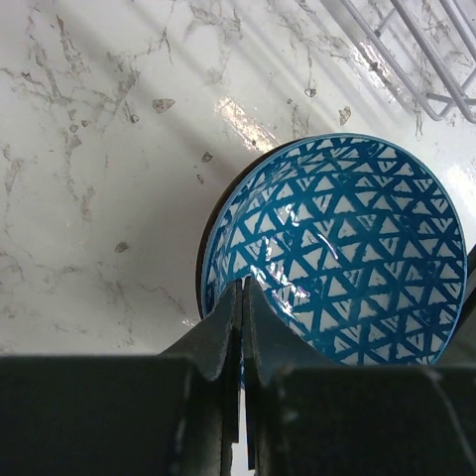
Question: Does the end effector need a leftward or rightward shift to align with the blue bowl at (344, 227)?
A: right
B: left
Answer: A

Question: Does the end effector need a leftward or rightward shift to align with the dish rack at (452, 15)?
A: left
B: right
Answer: B

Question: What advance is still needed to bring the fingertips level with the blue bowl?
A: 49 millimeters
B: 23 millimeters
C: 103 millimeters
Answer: A

